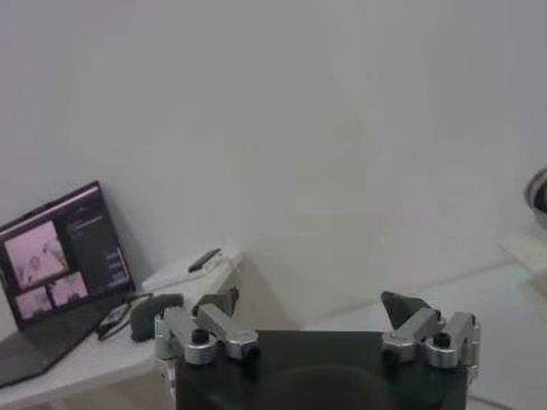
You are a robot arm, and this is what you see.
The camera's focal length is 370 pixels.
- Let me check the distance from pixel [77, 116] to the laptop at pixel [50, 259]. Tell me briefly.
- Around 13.0 inches, point to point.
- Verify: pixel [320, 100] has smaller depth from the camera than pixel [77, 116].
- Yes.
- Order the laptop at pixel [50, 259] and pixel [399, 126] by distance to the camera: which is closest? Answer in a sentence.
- Pixel [399, 126] is closer.
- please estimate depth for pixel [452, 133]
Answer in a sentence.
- It's roughly 24.1 inches from the lens.
